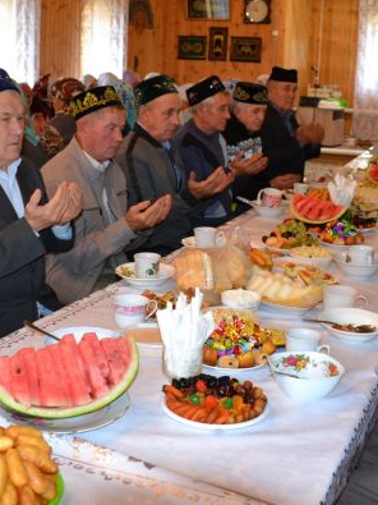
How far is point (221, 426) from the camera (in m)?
1.61
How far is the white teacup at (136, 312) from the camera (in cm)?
226.2
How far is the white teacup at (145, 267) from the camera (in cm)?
269.3
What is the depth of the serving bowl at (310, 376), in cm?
186.2
